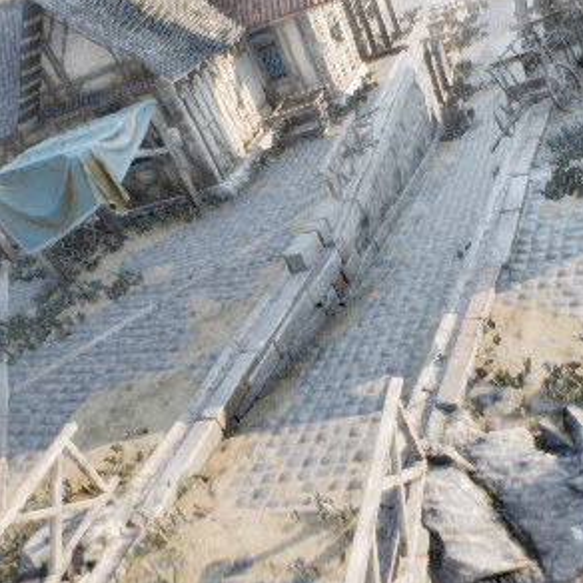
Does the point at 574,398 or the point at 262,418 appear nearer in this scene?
the point at 574,398

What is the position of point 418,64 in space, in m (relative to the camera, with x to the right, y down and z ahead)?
(4.86, -8.52, 23.18)

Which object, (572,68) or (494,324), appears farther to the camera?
(572,68)

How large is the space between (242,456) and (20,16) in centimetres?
1260

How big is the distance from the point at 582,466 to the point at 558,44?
35.9 feet

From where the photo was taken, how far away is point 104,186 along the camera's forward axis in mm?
14597

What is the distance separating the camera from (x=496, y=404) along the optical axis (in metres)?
7.44

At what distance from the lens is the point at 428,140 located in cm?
2278

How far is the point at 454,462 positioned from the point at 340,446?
194cm

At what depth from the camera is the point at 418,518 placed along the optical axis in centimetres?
622

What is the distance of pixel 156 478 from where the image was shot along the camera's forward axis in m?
8.86

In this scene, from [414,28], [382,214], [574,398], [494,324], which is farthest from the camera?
[414,28]

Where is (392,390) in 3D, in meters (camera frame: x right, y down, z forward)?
(1.06, 0.99, 6.40)

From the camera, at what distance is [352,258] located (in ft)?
42.9

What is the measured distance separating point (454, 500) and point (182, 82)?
13.3 meters

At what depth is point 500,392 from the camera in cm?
757

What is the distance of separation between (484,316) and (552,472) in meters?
2.96

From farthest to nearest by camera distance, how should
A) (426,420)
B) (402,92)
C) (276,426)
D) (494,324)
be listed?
(402,92), (276,426), (494,324), (426,420)

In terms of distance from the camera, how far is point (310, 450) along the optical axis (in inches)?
333

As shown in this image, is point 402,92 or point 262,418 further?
point 402,92

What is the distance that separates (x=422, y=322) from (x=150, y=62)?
9.68 m

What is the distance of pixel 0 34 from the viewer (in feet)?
63.6

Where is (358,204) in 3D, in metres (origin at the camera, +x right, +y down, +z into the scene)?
(1.58, -1.97, 14.15)
